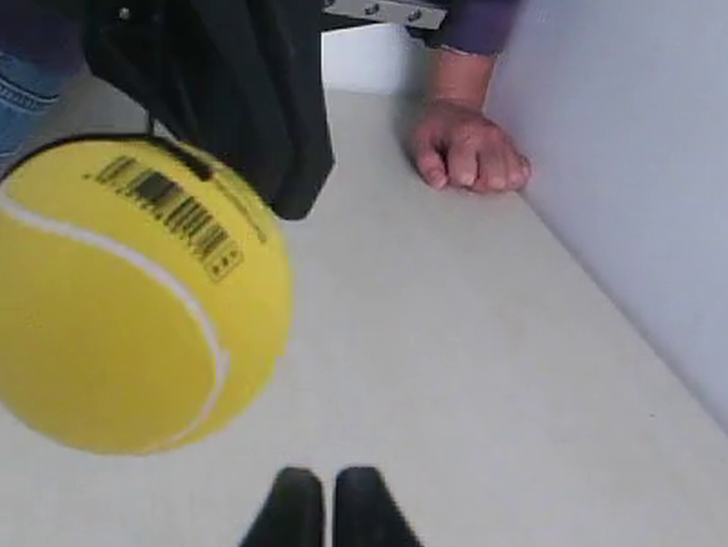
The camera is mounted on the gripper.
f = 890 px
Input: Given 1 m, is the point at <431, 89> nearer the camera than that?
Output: Yes.
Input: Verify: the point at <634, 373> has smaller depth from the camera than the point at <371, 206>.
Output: Yes.
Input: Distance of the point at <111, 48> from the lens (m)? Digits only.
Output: 0.214
